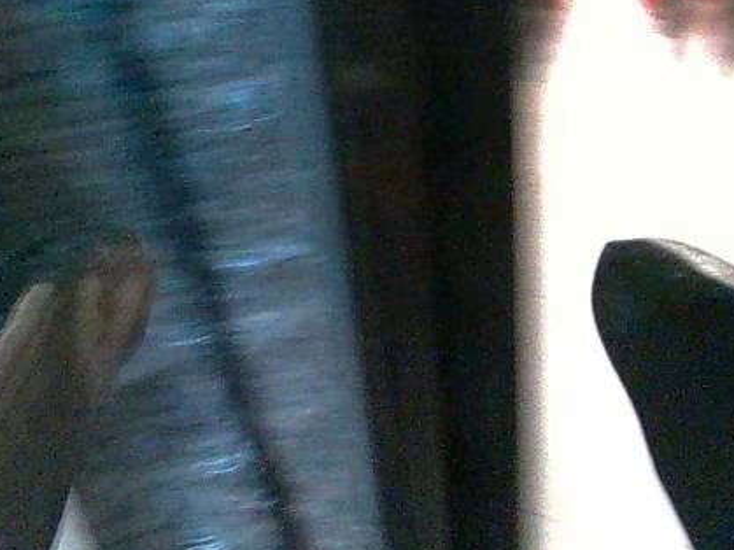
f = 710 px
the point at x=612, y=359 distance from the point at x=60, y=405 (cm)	7.8
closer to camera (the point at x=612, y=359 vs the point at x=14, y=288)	point at x=14, y=288
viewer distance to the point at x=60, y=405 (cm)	7.0
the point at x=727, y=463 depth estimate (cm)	8.0
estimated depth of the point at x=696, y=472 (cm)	8.5
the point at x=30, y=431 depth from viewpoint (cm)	6.4
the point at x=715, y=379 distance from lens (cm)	7.9
